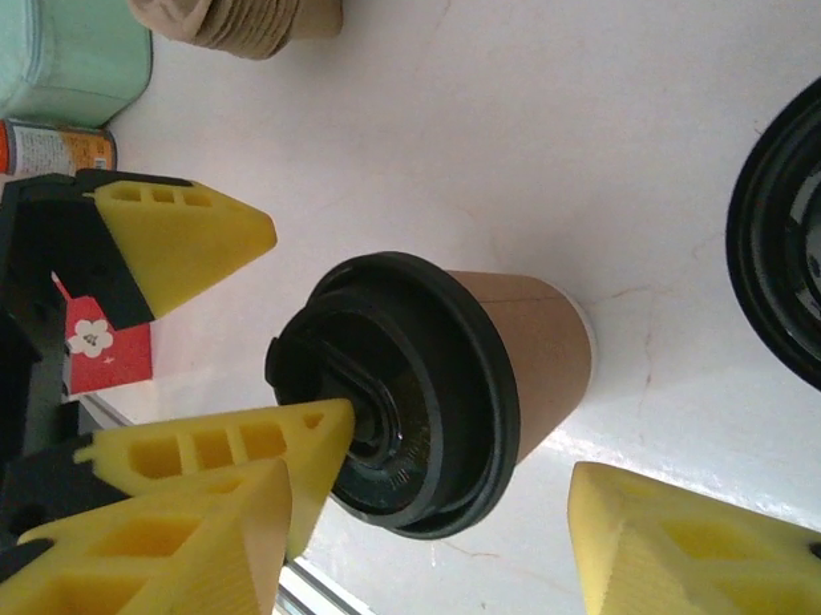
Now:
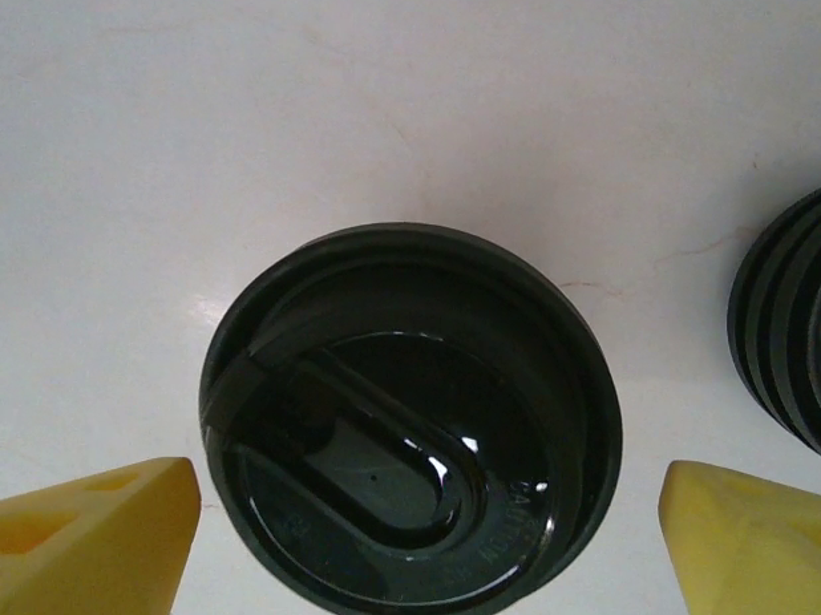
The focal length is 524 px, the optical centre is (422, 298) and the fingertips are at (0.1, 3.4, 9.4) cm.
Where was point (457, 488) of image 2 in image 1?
[384, 424]
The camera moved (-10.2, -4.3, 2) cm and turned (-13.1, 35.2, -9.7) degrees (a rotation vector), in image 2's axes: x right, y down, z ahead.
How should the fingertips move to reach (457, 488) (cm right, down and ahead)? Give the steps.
Same point in image 1: (384, 424)
Lens distortion: small
With the camera's turn undone = (384, 424) rotated by (13.1, -35.2, 9.7) degrees = (-17, 273)
Shift in x = -17 - 457 = -474 px
Pixels from centre = -17 - 422 = -439 px
Depth = (focal length * move right - pixels from centre * move ahead) / shift = (524 * (-10.2) - (-439) * 2) / (-474) = (-5344.8 - (-878)) / (-474) = -4466.8 / (-474) = 9.4 cm
Right of the camera = (x - centre x) * depth / focal length = (457 - 422) * 9.4 / 524 = 0.6 cm
Down from the camera = (y - centre y) * depth / focal length = (488 - 298) * 9.4 / 524 = 3.4 cm
From the fingertips = (right, down, depth) - fingertips = (0.6, 3.4, 9.4) - (0.1, 3.4, 9.4) = (0.5, 0.0, 0.0) cm
Would closing now pinch that exact spot? yes
